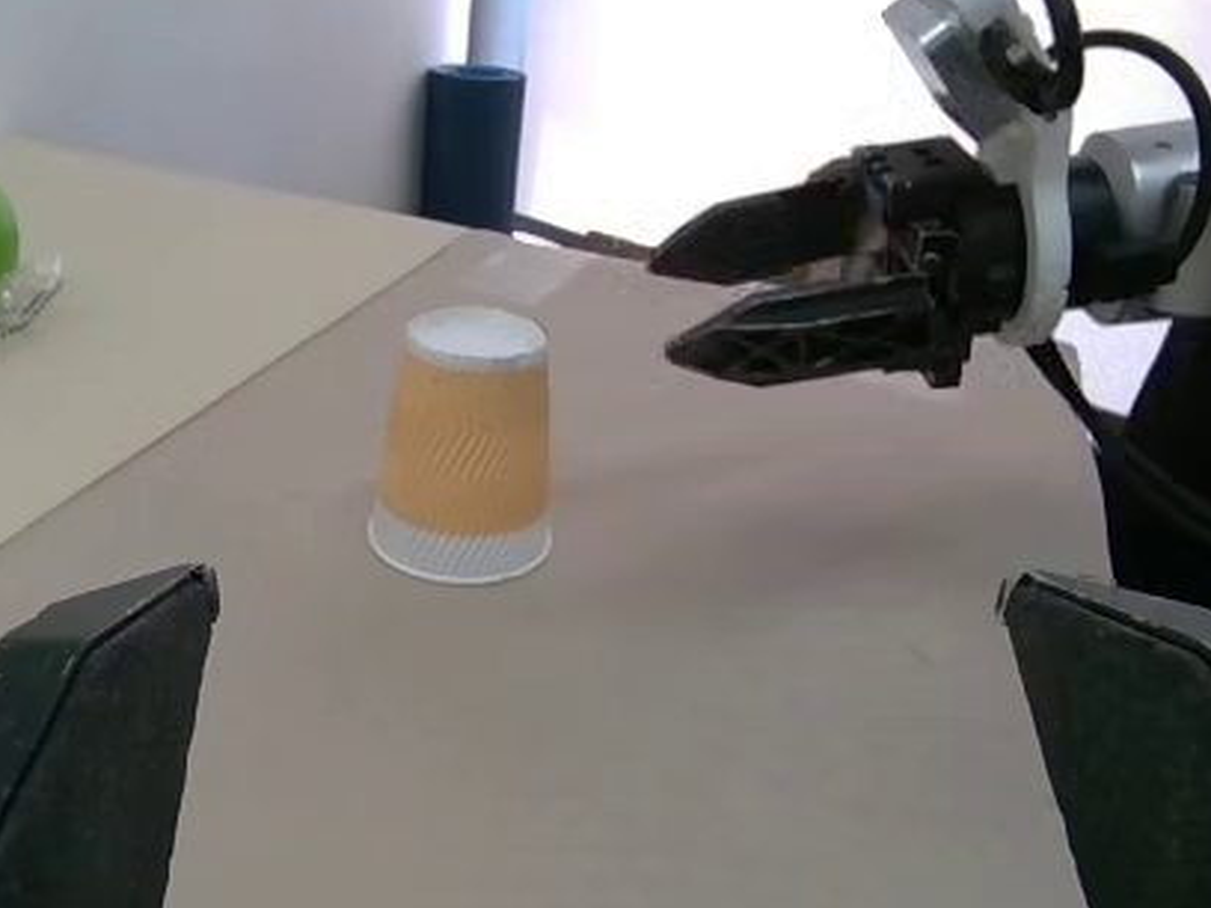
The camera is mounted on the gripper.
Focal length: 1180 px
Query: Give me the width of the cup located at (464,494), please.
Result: 5.9 cm
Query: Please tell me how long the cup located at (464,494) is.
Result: 10.3 cm
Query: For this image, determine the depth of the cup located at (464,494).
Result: 42.6 cm
